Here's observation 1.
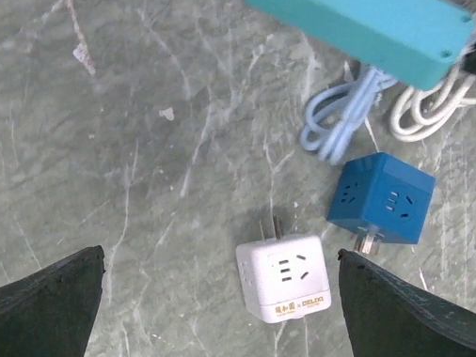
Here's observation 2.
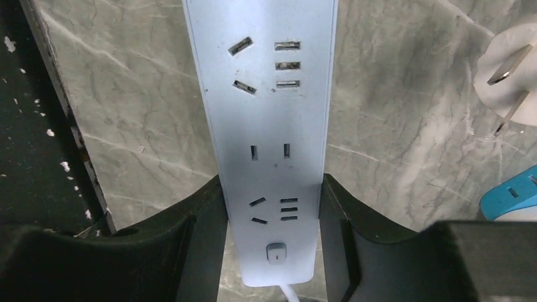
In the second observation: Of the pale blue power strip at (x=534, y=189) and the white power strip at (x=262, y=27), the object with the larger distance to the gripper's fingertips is the pale blue power strip.
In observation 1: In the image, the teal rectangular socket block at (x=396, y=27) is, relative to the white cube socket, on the right.
